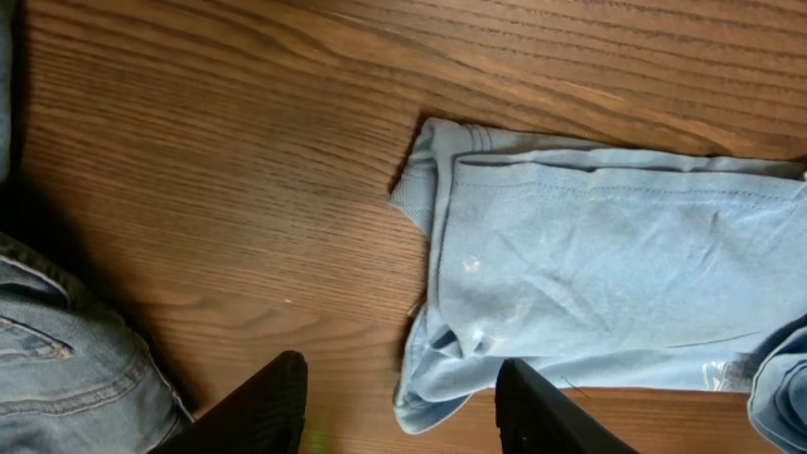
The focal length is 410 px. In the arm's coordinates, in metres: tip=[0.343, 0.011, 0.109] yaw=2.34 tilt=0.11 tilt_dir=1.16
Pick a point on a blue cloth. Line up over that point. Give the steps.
Blue cloth: pixel (618, 256)
Where the gripper would land: (392, 168)
Gap right in the picture ~ 0.122 m
Gap up in the picture ~ -0.051 m
Picture right, in the arm's axes = (cos(yaw), sin(yaw)) = (cos(2.34), sin(2.34)) = (-0.696, 0.718)
Picture up, in the arm's axes = (-sin(yaw), cos(yaw)) = (-0.718, -0.696)
Move = gap right * picture right + gap up * picture up = 0.122 * (-0.696, 0.718) + (-0.051) * (-0.718, -0.696) = (-0.048, 0.123) m
Goal = tip + move = (0.343, 0.011) + (-0.048, 0.123) = (0.295, 0.134) m
Distance to move = sqrt((-0.048)**2 + 0.123**2) = 0.132 m
Lined up before moving (within 0.02 m)? 0.132 >= 0.02, so no
